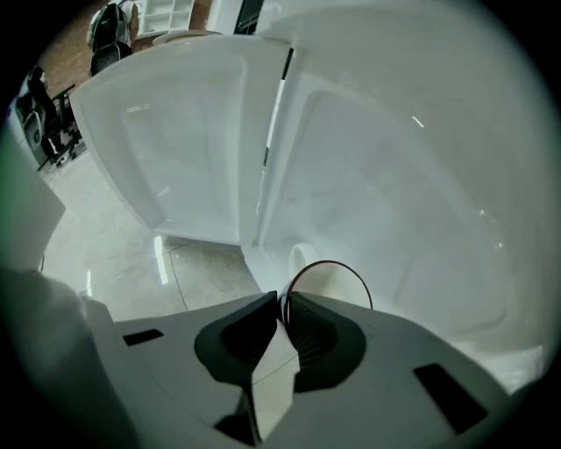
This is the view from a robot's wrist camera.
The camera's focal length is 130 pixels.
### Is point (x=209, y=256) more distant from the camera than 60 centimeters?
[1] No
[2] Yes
1

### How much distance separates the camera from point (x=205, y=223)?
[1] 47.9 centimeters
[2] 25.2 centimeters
2

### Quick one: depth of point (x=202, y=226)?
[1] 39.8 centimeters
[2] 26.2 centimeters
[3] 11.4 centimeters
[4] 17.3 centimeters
2

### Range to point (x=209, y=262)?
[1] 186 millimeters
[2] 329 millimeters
2

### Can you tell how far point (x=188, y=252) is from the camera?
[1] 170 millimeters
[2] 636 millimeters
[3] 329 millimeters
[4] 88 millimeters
3

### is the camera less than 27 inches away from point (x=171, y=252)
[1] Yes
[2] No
1

